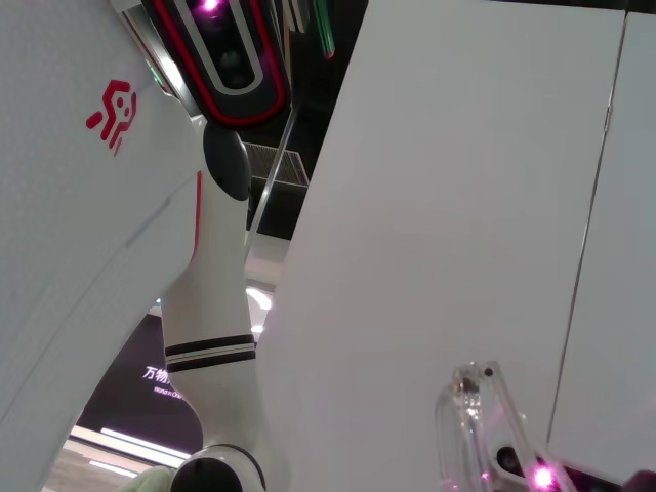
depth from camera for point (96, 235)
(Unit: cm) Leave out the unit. 29.4
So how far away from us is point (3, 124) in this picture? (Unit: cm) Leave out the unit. 21.7
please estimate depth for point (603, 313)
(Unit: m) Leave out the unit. 0.776
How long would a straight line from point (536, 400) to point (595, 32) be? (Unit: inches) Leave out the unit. 21.1
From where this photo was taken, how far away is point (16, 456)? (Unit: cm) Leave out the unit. 28.1
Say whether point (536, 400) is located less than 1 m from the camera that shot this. yes
